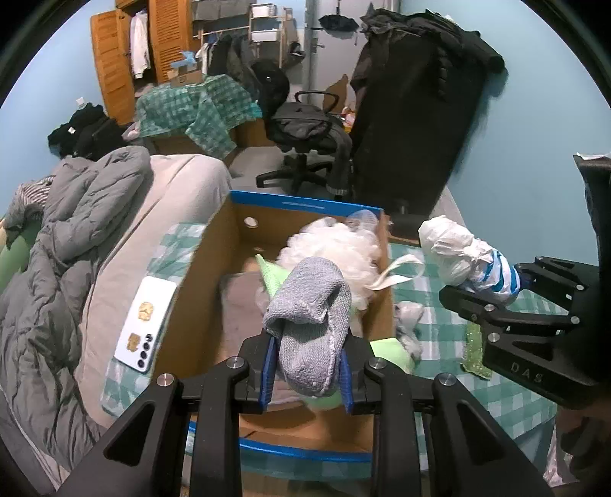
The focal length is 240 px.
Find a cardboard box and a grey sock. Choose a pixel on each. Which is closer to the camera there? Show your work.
Cardboard box: pixel (305, 204), depth ~ 31.7 cm
Grey sock: pixel (311, 321), depth ~ 9.6 cm
Depths: 9.6 < 31.7
Closer to the camera: grey sock
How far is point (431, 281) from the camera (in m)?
0.37
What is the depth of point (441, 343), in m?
0.30
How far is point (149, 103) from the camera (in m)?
1.07
